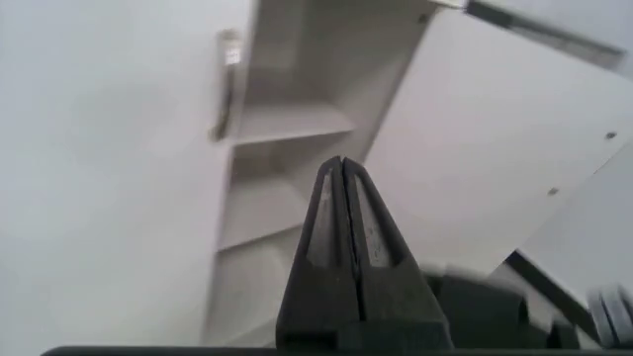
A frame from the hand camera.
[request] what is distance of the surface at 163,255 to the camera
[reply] 29.5 centimetres.
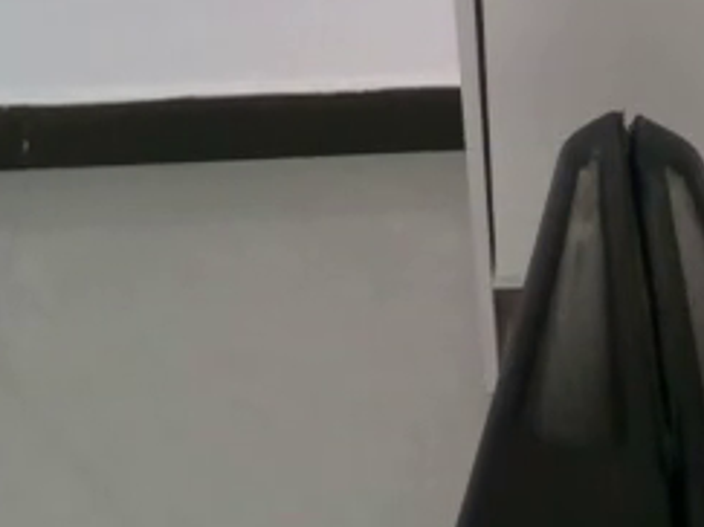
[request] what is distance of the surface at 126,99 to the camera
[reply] 77.9 centimetres.
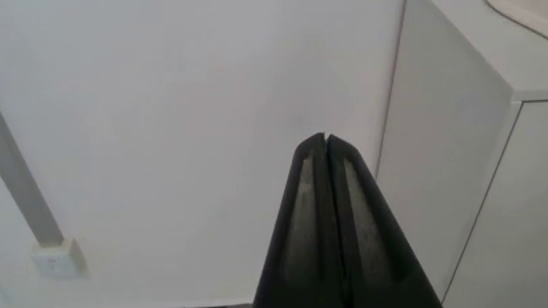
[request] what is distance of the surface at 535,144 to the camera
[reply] 33.0 centimetres.
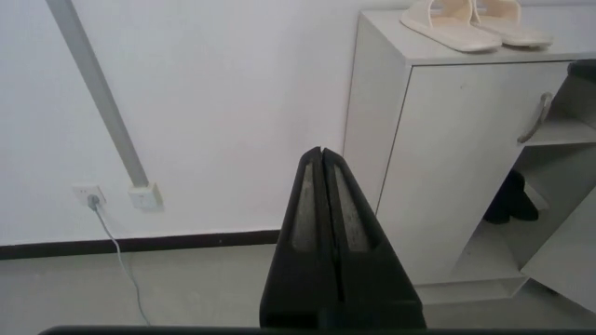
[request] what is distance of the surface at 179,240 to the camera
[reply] 93.7 centimetres.
